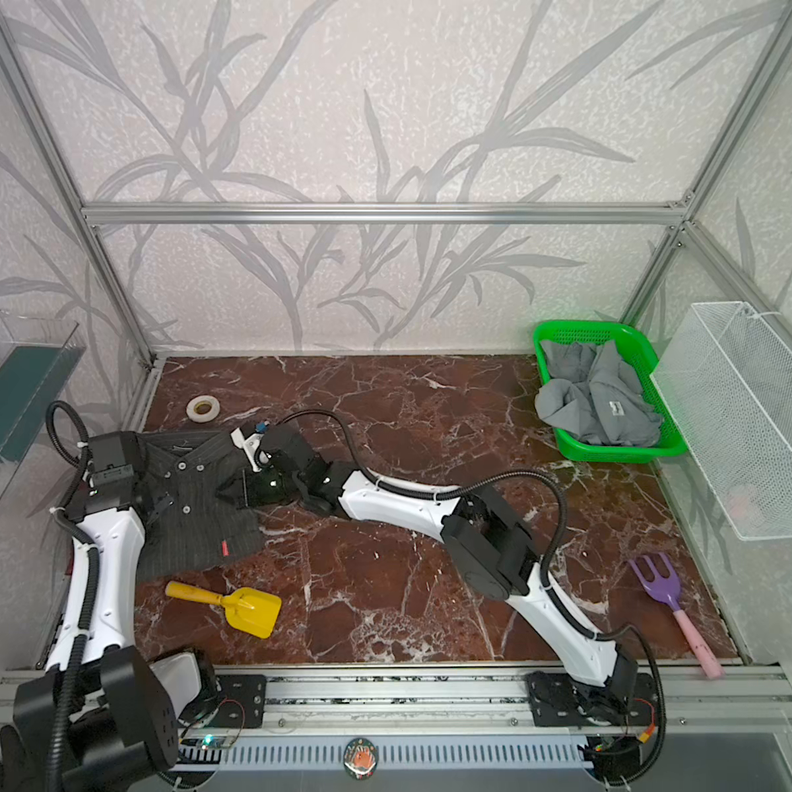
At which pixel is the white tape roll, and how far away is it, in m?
(204, 408), 1.132 m
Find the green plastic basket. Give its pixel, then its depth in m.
(603, 400), 1.048 m
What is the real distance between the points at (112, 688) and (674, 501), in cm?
108.3
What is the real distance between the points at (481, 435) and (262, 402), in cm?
51.3
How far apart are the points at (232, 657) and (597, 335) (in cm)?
106.4
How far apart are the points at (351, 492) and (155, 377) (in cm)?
76.8
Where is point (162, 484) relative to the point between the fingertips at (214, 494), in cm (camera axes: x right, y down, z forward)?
-8.8, -2.0, -1.2
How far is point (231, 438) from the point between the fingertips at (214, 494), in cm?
10.5
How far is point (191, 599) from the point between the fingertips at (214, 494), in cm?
18.5
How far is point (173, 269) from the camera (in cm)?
109.3
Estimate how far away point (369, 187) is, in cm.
95.8
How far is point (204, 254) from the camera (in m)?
1.069
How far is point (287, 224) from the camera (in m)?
1.015
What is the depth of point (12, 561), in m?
0.813
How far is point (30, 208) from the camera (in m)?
0.854
